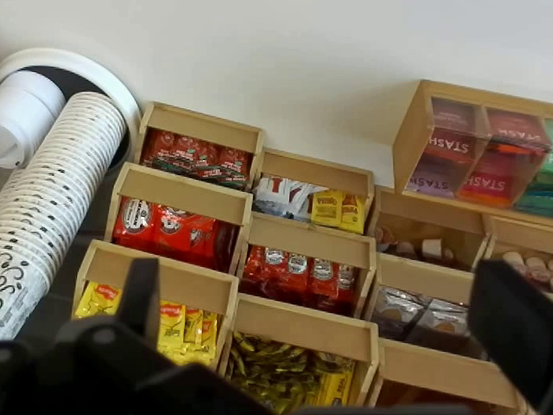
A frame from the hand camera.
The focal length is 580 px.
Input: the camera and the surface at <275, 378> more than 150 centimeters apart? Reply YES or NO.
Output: NO
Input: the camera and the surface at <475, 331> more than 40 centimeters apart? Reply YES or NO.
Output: NO
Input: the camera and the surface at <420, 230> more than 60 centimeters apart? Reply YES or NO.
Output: YES
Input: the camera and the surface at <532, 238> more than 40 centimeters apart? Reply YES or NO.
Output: YES
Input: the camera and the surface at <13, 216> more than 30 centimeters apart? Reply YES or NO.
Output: YES
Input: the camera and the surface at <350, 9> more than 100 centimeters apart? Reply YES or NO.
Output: NO
